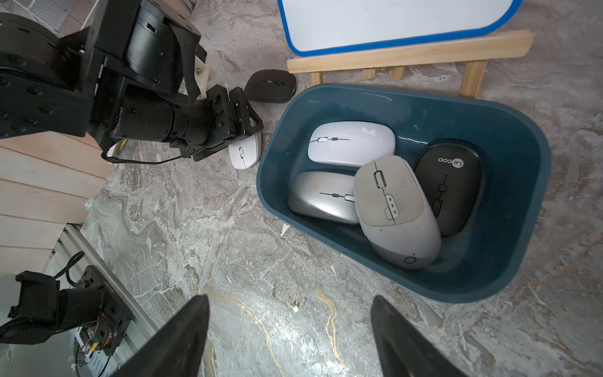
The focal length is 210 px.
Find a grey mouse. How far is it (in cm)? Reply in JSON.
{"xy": [321, 191], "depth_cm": 26.6}
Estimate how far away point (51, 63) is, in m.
0.152
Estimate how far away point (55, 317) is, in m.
0.323
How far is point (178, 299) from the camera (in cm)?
34.8
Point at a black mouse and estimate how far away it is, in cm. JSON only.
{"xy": [449, 165], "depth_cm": 21.6}
